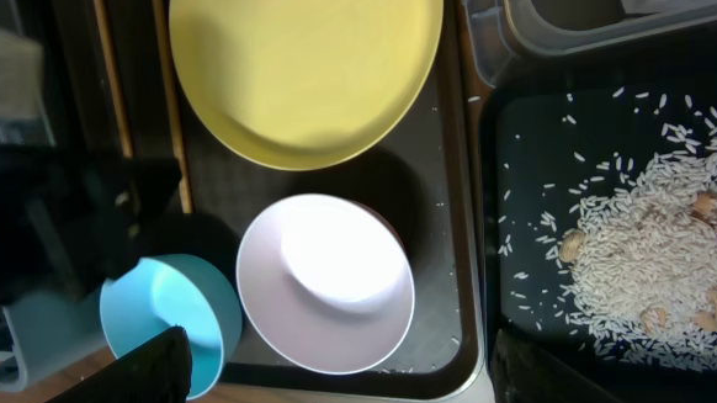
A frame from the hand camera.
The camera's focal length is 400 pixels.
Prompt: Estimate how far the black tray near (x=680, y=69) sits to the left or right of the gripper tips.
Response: 17.7 cm right

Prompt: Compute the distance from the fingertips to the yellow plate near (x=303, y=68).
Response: 22.2 cm

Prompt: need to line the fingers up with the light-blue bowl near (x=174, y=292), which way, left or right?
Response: left

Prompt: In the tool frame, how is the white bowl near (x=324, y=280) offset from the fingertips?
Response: 1.0 cm left / 9.6 cm down / 18.0 cm forward

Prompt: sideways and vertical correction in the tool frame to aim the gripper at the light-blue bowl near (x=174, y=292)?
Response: 14.5 cm left / 13.6 cm down

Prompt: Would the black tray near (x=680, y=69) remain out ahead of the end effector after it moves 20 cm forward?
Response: nope

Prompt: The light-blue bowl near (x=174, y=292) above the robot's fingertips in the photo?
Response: yep

